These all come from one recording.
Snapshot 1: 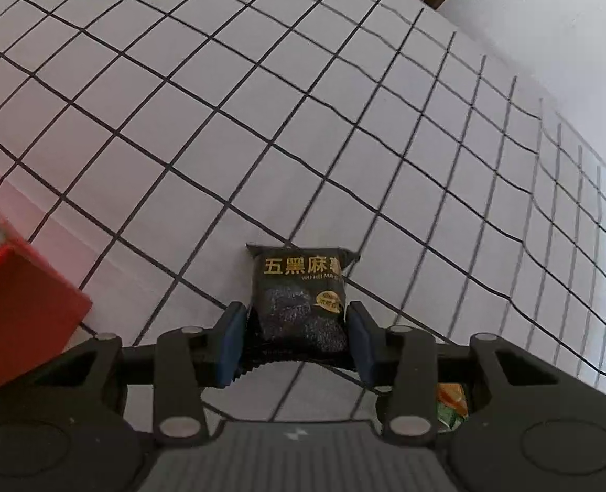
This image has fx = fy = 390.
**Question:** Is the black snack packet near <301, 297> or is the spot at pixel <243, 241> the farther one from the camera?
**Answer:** the spot at pixel <243, 241>

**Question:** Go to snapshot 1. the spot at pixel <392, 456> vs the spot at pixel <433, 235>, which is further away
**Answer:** the spot at pixel <433, 235>

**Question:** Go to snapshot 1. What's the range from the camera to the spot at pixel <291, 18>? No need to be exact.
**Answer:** roughly 10 inches

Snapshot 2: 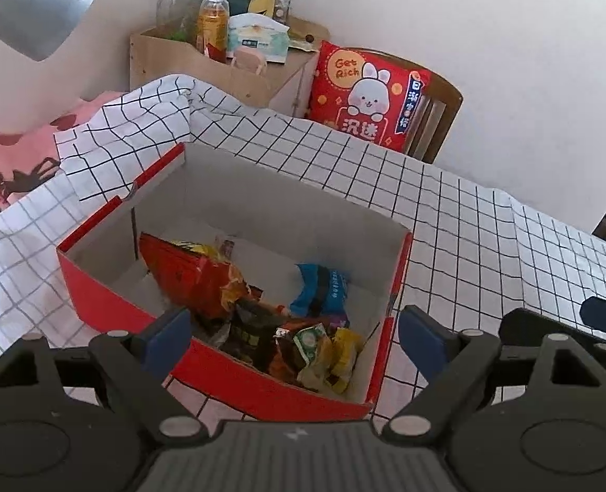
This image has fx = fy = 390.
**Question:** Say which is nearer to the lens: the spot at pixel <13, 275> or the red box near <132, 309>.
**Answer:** the red box near <132, 309>

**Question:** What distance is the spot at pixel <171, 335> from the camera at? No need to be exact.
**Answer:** roughly 5 inches

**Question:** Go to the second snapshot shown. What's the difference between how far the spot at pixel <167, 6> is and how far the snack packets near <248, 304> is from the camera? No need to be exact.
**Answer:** roughly 12 inches

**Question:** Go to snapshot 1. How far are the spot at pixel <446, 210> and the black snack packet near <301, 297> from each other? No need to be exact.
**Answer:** roughly 6 inches

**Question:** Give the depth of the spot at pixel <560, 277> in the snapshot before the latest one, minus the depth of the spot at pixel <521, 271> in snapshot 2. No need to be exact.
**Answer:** -11 inches

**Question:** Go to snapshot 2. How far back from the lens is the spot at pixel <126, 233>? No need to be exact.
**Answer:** roughly 15 inches

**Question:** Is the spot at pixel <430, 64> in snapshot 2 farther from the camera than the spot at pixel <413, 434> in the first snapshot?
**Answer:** yes

